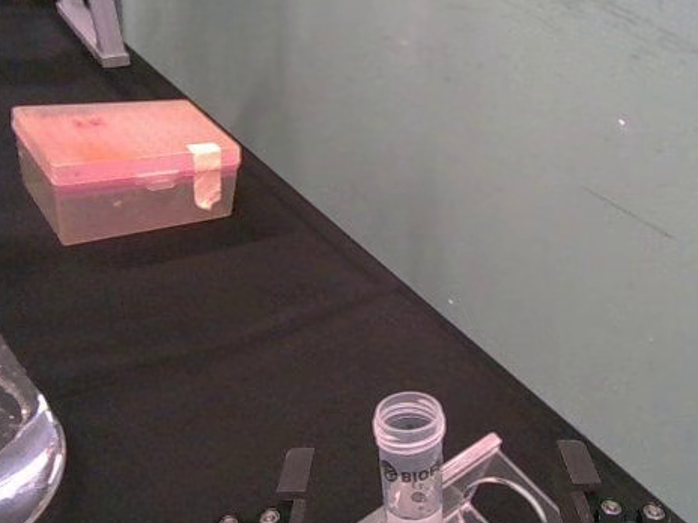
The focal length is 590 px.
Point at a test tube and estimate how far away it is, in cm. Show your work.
Position in the image: (409, 420)
Opposite edges: (382, 489), (441, 489)
Span in pixels = 441 - 382 = 59 px
Physical span: about 1.5 cm
Distance = focal length * physical span / span in pixels = 590 * 1.5 / 59 = 15.0 cm
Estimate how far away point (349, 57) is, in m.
0.89
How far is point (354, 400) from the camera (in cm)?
31.2
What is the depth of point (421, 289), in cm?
91.8
